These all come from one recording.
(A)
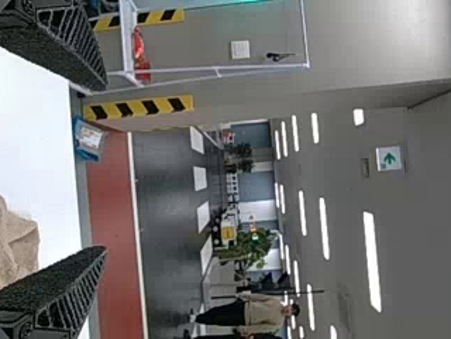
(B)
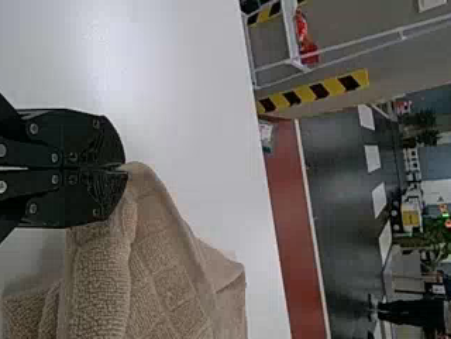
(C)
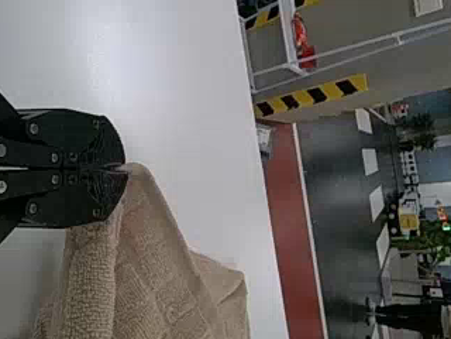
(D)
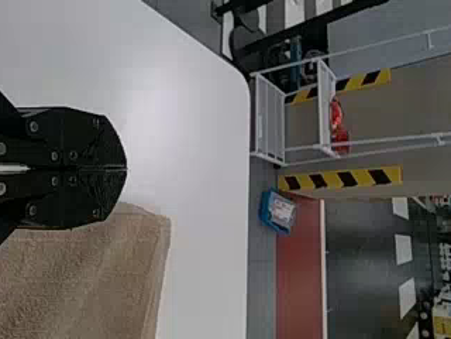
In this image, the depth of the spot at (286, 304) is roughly 2.1 m.
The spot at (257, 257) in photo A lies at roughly 8.6 m from the camera.
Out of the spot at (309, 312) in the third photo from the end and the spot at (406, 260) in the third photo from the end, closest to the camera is the spot at (309, 312) in the third photo from the end.
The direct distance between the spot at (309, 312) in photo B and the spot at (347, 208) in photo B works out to 2.0 m.
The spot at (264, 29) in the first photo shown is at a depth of 2.1 m.
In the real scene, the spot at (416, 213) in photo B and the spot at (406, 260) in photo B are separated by 1.3 m, point to point.
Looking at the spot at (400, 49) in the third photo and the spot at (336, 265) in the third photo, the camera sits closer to the spot at (400, 49) in the third photo.
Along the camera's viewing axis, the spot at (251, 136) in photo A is 9.9 m out.
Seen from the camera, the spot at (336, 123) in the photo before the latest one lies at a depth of 4.6 m.
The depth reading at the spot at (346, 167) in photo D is 1.9 m.
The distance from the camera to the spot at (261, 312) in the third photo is 0.4 m.
